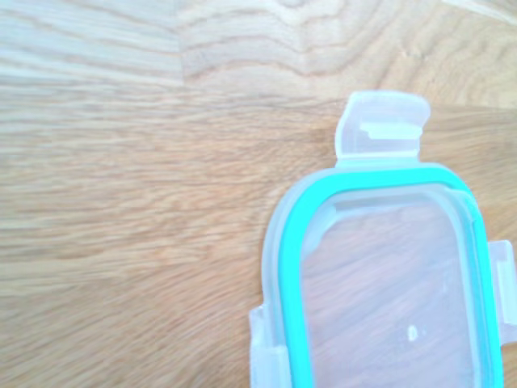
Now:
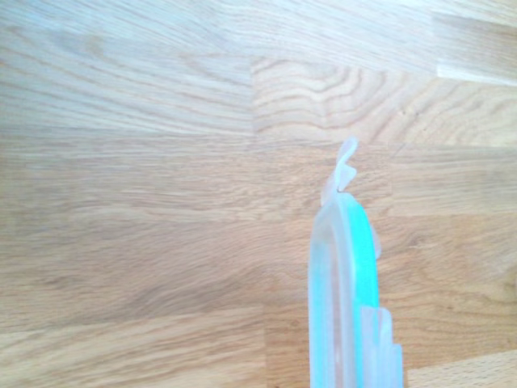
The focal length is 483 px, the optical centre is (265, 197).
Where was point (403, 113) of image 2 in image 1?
[407, 54]
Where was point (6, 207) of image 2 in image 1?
out of view
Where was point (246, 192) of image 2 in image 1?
[178, 206]
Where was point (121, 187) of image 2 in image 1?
out of view
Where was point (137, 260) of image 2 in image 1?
out of view
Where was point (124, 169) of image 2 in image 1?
out of view
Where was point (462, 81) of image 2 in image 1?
[466, 11]
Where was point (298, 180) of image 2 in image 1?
[270, 173]
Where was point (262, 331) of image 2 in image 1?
out of view
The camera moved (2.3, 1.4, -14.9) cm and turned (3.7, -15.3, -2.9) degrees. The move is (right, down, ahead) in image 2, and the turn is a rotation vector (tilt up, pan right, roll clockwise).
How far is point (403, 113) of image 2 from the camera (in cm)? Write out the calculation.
In image 1: (407, 54)
Lens distortion: small
Without the rotation = (407, 54) rotated by (-3.7, 15.3, 2.9) degrees = (566, 83)
Parallax in x = 566 - 403 = 163 px
Pixels from centre = 566 - 265 = 301 px
Depth = (focal length × move right - pixels from centre × move ahead) / parallax = (483 × 2.3 - 301 × (-14.9)) / 163 = (1110.9 - (-4484.9)) / 163 = 5595.8 / 163 = 34.3 cm
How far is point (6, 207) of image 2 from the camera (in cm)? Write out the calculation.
In image 1: out of view, so can't triangulate
Depth ≈ 23.6 cm
